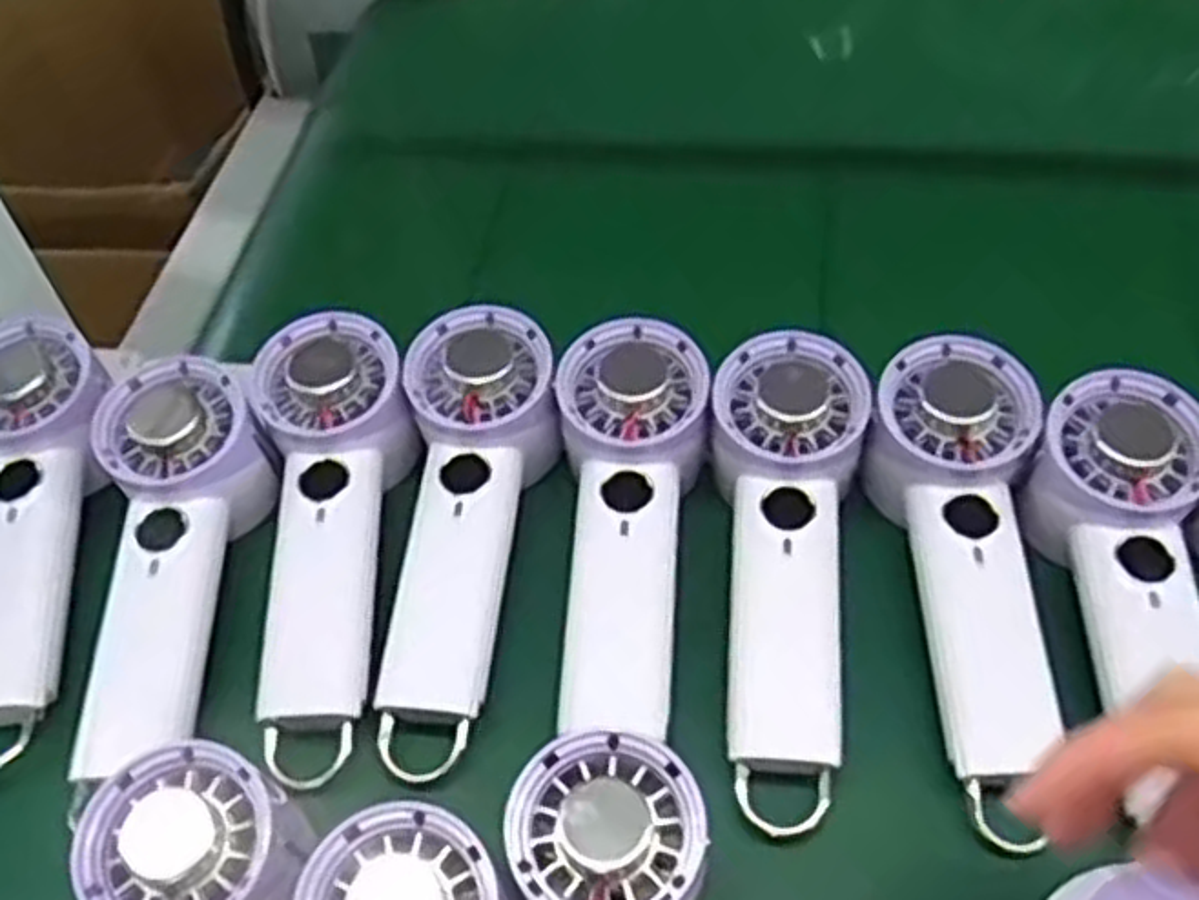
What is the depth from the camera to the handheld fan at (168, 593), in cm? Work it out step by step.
Opposite edges: (207, 359), (71, 829)
Actual size across the view ~ 20.1 cm
Size in the image = sqrt((207 - 71)**2 + (829 - 359)**2) = 489 px
Focal length ~ 1150 px
Distance = focal length * actual size / size in the image = 1150 * 20.1 / 489 = 47.3 cm
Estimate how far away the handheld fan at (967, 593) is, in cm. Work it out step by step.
Opposite edges: (963, 334), (996, 850)
Actual size across the view ~ 20.6 cm
Size in the image = sqrt((996 - 963)**2 + (850 - 334)**2) = 517 px
Distance = focal length * actual size / size in the image = 1150 * 20.6 / 517 = 45.8 cm
